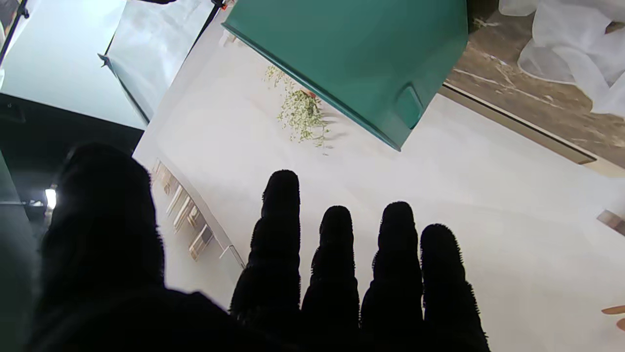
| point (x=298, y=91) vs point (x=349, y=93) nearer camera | point (x=349, y=93) |
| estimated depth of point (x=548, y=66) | 0.237 meters |
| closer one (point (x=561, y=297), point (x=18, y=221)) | point (x=561, y=297) |
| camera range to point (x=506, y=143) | 0.475 meters |
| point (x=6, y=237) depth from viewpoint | 1.924 meters |
